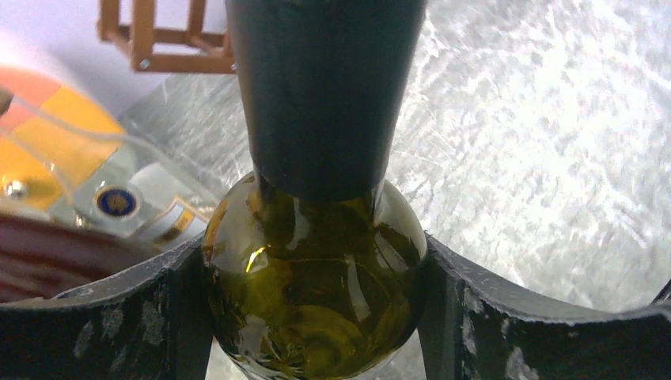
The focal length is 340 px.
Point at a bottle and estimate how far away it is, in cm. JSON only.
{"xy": [315, 241], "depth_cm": 8.6}
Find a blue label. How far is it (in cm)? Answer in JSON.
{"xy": [117, 202], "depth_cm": 28.6}
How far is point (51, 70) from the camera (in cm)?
36.4
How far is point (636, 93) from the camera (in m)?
0.33
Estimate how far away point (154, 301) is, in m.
0.08
